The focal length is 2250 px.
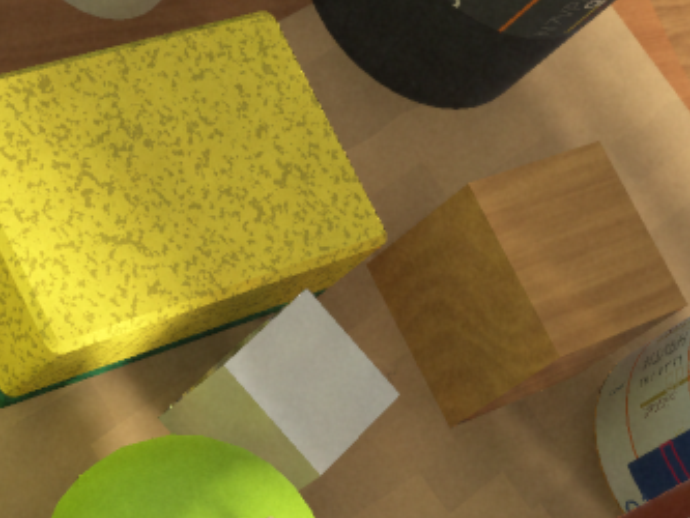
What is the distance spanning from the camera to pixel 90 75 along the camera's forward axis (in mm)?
520

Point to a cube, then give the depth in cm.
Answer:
(525, 282), 54.7 cm

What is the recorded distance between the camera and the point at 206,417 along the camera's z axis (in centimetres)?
52.2

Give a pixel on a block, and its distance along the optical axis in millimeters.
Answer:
(286, 392), 514 millimeters

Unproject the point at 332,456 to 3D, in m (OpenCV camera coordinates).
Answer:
(-0.003, 0.045, 0.513)

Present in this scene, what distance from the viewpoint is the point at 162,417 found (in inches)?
20.94

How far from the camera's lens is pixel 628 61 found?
2.212 feet

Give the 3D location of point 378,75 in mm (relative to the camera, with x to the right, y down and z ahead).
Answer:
(9, -50, 615)

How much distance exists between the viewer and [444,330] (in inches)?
22.47

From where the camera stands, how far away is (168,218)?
0.515 m

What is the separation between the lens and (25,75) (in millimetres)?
511

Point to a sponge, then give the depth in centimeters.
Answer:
(152, 204), 51.4 centimeters

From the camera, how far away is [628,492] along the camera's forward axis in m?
0.587
